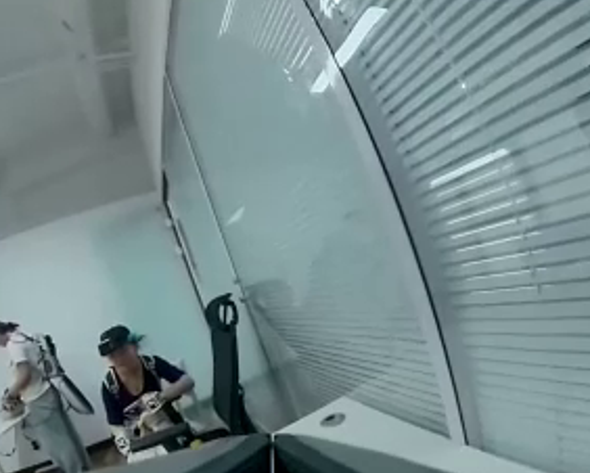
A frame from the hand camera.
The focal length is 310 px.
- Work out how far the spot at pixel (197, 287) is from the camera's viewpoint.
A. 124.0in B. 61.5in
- A
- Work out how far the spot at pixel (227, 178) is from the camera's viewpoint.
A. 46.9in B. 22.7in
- A
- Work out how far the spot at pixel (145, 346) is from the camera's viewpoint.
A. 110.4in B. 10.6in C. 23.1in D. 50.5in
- A
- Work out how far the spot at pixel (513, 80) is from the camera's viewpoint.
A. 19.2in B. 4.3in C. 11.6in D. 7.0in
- C
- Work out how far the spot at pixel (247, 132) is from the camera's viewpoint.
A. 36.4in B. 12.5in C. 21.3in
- A
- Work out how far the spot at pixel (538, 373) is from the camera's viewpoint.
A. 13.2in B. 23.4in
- A
